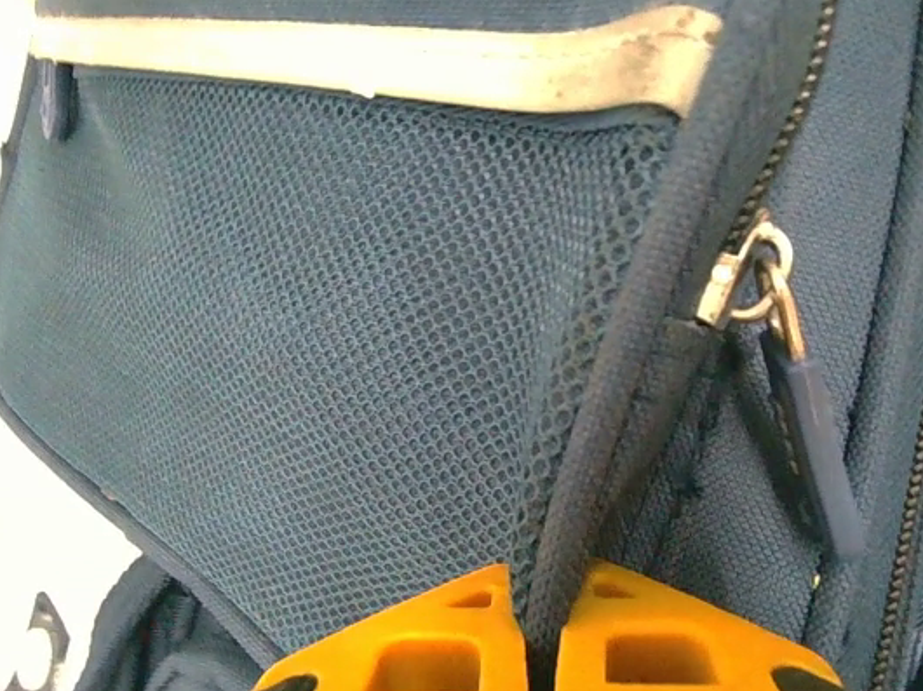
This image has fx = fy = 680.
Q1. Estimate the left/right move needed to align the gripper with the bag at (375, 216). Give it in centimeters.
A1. 2.5 cm left.

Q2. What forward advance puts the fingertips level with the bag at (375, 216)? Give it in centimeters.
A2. ~3.2 cm.

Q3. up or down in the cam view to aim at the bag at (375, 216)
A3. Up.

